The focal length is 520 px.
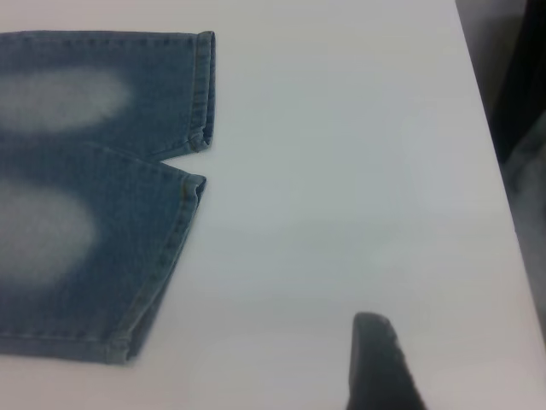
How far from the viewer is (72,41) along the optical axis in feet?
2.026

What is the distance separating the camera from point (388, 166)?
1.608 ft

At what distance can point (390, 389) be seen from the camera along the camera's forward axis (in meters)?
0.092

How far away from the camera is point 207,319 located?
423 mm

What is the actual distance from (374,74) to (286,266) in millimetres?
243

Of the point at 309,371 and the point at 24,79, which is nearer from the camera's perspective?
the point at 309,371

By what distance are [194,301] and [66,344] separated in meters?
0.105

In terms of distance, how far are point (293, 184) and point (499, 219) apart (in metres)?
0.182

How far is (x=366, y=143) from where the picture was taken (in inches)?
19.99

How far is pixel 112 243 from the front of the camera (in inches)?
18.40

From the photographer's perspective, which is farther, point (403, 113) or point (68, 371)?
point (403, 113)

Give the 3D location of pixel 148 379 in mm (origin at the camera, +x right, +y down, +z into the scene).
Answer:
(-92, 130, 401)

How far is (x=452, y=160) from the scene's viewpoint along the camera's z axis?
0.489 meters

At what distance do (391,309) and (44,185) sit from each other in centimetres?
34.3

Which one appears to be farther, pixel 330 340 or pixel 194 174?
pixel 194 174

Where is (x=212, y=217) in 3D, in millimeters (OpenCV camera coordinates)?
(-52, 7, 475)

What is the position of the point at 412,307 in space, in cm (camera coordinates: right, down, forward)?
(11.5, 7.8, 41.6)

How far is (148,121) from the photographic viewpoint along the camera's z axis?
1.779ft

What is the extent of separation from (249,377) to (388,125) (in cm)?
27.8

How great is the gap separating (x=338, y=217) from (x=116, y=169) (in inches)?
8.75

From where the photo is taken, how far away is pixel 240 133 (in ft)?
1.724
